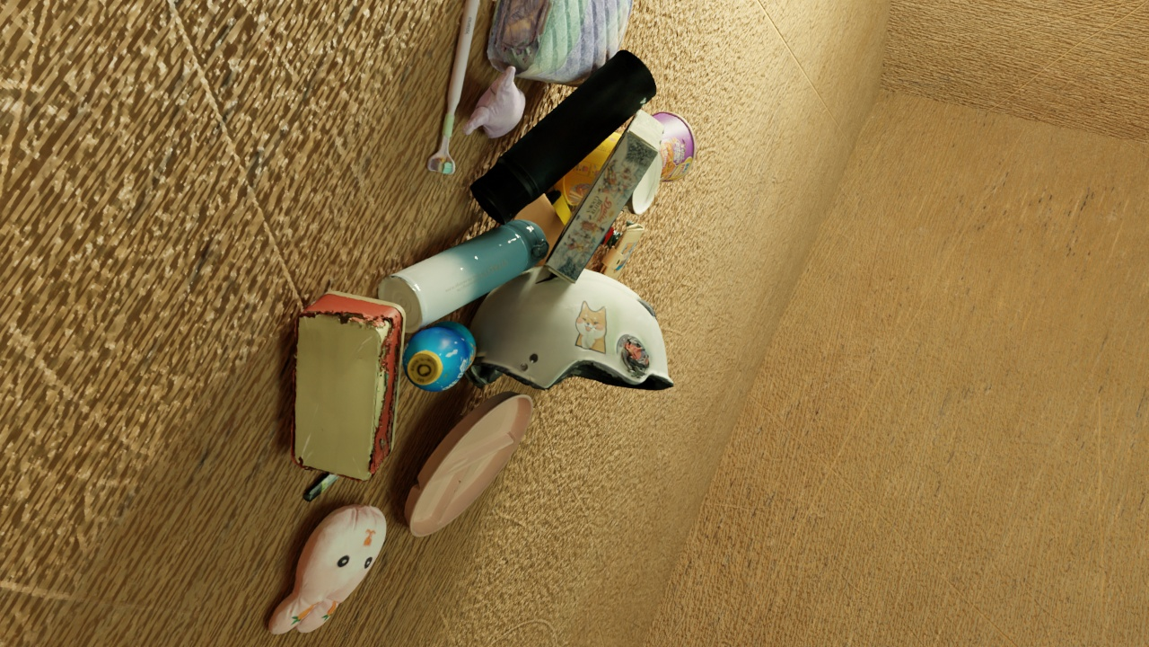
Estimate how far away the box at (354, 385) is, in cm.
76.8
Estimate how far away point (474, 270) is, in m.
0.876
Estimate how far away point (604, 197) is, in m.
0.961
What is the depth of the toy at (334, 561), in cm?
90.1
